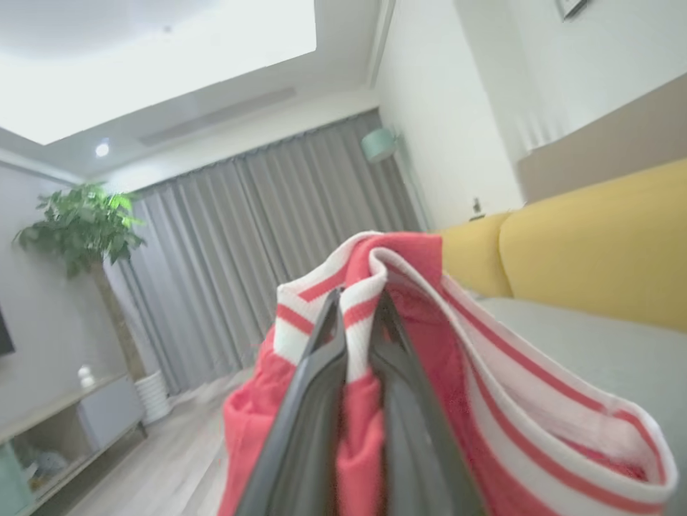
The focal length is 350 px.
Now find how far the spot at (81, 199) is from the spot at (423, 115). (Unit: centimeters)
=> My estimate is 266.5 cm.
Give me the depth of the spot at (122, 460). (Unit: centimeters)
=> I'd estimate 216.4 cm.
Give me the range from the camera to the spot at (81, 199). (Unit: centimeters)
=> It's 271.9 cm away.
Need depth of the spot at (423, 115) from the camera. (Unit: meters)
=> 2.578 m or so.
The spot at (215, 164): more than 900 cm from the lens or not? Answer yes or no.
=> no
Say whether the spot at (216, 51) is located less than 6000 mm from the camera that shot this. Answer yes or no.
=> yes
